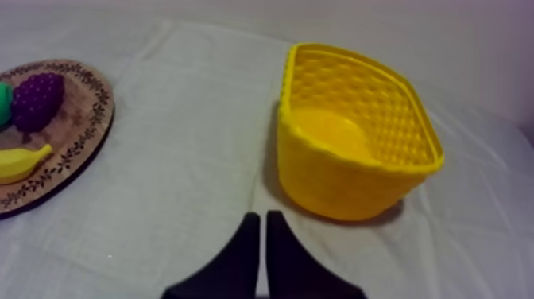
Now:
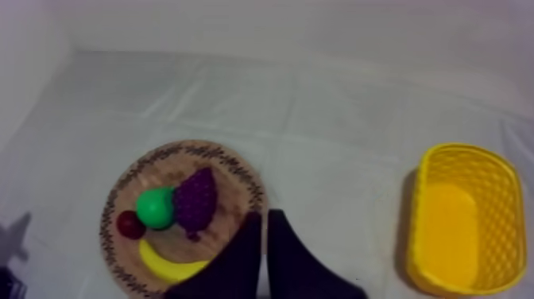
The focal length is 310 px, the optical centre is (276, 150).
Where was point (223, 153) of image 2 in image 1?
[80, 68]
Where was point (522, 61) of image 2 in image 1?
[406, 17]
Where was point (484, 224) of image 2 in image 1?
[378, 149]
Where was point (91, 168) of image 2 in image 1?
out of view
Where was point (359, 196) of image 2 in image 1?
[220, 111]
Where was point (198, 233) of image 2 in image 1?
[30, 134]
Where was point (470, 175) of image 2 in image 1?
[353, 97]
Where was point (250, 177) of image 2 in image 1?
[101, 85]
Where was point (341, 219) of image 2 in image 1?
[195, 129]
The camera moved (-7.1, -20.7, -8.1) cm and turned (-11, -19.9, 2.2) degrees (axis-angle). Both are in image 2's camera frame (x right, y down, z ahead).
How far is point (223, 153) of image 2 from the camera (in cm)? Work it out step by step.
Same point in image 1: (80, 68)
Lens distortion: too large to triangulate
Estimated depth ~ 53.2 cm
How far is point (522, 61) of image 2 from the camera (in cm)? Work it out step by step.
Same point in image 1: (406, 17)
Lens distortion: too large to triangulate
Estimated depth ~ 46.4 cm
